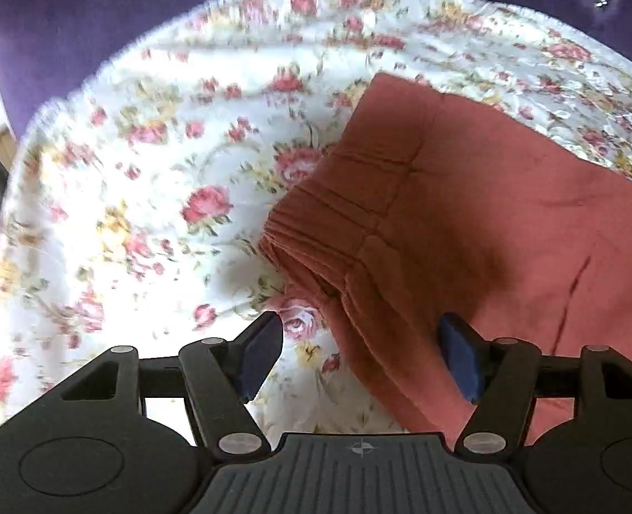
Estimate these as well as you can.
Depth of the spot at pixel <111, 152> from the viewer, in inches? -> 8.7
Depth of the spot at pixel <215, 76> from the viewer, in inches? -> 9.7
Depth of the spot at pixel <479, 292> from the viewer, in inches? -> 6.7
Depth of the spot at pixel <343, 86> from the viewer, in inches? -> 9.8
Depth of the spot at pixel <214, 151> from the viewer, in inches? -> 8.6
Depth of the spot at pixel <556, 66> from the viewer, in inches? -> 11.9
